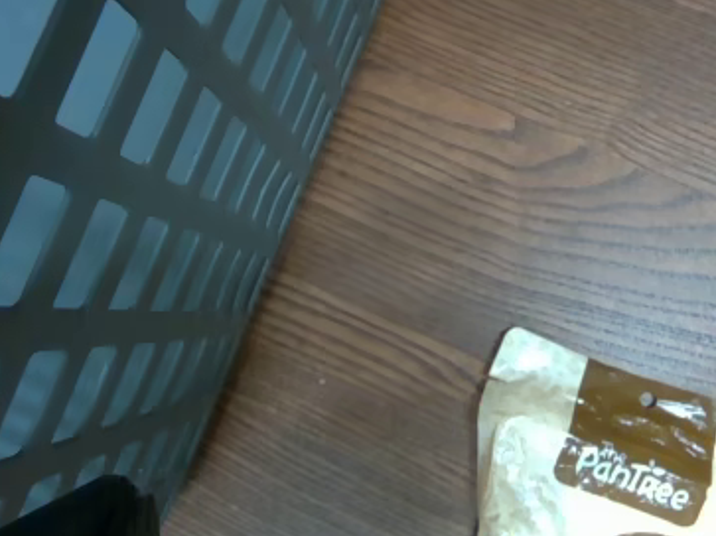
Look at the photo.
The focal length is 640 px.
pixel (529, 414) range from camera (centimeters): 29.4
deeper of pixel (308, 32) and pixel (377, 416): pixel (377, 416)
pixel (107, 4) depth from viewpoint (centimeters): 13.6
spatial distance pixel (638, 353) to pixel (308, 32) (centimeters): 21.4
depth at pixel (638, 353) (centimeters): 30.5
